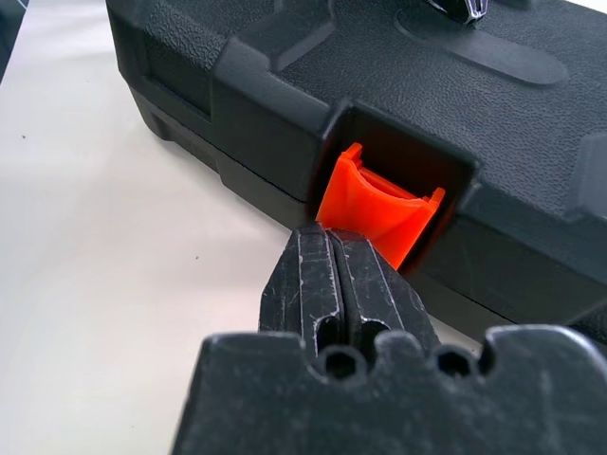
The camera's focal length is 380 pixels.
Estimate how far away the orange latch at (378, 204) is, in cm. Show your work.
True size ≈ 2.6 cm
Edge pixels: (330, 177), (423, 231)
Size in pixels = √((423 - 330)² + (231 - 177)²) = 108 px
Distance = focal length × true size / size in pixels = 380 × 2.6 / 108 = 9.1 cm
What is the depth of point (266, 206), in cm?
13.4
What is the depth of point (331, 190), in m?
0.097
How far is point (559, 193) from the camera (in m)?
0.085
